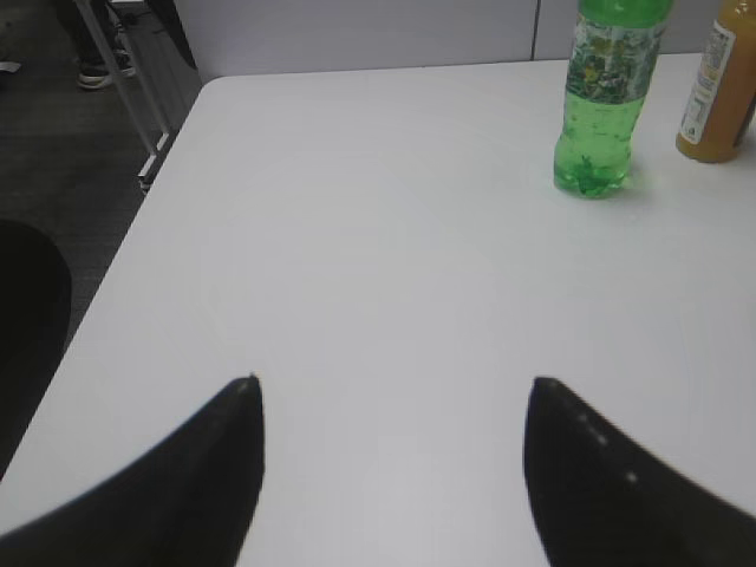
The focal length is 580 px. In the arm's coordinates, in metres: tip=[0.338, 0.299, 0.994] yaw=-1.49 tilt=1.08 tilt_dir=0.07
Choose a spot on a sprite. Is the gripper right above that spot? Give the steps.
Sprite: at (604, 100)
Where the gripper would land: below the image
Offset right in the image ≈ 0.151 m
Offset up in the image ≈ 0.297 m
Image right, in the arm's axes = (cos(yaw), sin(yaw)) = (cos(-1.49), sin(-1.49)) = (0.081, -0.997)
Image up, in the arm's axes = (-sin(yaw), cos(yaw)) = (0.997, 0.081)
Move = offset right × image right + offset up × image up = 0.151 × (0.081, -0.997) + 0.297 × (0.997, 0.081) = (0.308, -0.126) m
New position = tip + move = (0.338, 0.299) + (0.308, -0.126) = (0.646, 0.173) m
Length of the move = √(0.308² + (-0.126)²) = 0.333 m
Lined up (within 0.02 m)? 0.333 ≥ 0.02, so no
